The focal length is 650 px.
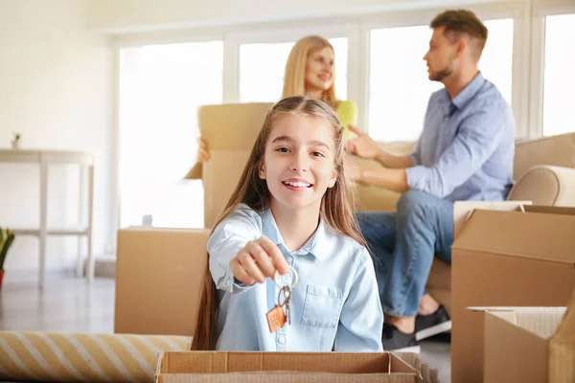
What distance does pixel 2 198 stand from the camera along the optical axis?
395 centimetres

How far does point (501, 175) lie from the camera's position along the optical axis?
2.32 metres

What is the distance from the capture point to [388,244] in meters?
2.35

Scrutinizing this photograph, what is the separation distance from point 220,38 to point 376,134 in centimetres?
131

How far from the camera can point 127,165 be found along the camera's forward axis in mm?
4848

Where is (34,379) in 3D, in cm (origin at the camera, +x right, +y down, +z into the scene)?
(-60, 45, 155)

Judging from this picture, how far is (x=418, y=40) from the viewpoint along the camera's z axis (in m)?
4.02

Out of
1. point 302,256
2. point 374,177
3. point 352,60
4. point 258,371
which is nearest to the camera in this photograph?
point 258,371

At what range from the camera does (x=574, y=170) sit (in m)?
2.17

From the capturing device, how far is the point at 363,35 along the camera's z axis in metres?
4.14

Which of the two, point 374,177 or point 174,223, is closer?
point 374,177

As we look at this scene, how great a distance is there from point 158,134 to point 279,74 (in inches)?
40.9

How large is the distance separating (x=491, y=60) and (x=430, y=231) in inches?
79.7

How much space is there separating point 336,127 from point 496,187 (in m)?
1.29

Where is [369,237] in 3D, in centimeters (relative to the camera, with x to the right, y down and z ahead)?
(29, 17, 234)

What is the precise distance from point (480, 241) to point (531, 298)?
147 millimetres

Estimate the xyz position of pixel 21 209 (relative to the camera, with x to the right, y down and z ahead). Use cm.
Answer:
(-167, 11, 409)

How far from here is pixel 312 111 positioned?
1.15 meters

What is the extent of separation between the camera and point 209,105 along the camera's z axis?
199 centimetres

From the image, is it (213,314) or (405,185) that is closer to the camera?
(213,314)

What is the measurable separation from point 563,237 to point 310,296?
17.5 inches

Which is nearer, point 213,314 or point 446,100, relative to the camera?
point 213,314

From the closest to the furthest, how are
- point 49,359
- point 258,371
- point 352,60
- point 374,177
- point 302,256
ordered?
1. point 258,371
2. point 302,256
3. point 49,359
4. point 374,177
5. point 352,60
